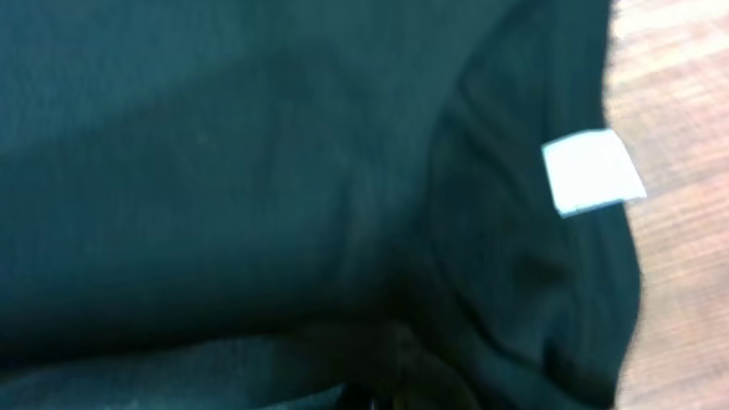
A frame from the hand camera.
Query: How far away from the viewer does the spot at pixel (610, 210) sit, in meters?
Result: Its depth is about 0.20 meters.
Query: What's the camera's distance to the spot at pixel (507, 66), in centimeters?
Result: That's 20 centimeters.
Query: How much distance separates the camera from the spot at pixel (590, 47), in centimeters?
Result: Maybe 19 centimeters.
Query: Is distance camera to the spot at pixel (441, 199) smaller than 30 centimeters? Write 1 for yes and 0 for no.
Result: 1
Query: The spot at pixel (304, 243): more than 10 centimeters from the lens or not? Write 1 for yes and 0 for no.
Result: 1
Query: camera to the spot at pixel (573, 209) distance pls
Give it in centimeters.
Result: The spot at pixel (573, 209) sits about 20 centimeters away.
